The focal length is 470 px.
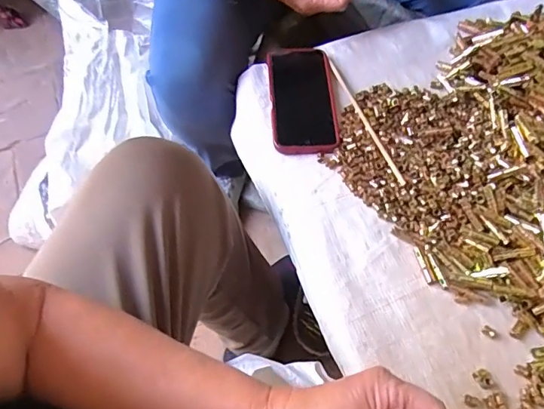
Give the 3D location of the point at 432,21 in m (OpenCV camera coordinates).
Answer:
(0.222, -0.254, 0.659)

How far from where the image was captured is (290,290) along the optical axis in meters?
0.84

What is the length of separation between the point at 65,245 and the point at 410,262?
1.205ft

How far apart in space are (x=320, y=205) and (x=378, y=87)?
7.20 inches

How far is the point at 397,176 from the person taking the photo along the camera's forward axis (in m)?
0.54

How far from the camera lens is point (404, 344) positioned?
45.9cm

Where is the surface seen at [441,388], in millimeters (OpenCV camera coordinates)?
(157, 169, 438)

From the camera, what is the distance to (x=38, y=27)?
45.90 inches

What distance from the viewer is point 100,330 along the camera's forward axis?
1.163 feet

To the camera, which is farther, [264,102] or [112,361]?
[264,102]

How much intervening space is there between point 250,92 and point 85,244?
275 mm

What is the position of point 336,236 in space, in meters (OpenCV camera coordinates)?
(0.070, 0.035, 0.513)

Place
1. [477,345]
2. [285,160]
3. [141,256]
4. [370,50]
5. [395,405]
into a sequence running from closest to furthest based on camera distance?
[395,405]
[477,345]
[141,256]
[285,160]
[370,50]

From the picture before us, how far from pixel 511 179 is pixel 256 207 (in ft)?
1.82

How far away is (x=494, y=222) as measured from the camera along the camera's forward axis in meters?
0.49

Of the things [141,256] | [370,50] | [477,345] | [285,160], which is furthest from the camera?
[370,50]

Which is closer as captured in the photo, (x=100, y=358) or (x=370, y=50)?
(x=100, y=358)

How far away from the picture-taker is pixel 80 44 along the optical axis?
851 mm

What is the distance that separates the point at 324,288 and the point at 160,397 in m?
0.22

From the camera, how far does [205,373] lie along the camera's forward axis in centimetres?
34.6

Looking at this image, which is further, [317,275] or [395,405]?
[317,275]

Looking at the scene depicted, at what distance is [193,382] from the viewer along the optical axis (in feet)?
1.12

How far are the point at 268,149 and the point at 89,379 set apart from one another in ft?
1.06
